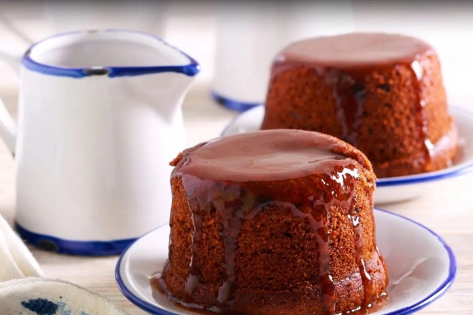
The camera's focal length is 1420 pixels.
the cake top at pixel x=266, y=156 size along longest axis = 6.8 cm
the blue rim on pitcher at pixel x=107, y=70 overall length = 6.9 cm
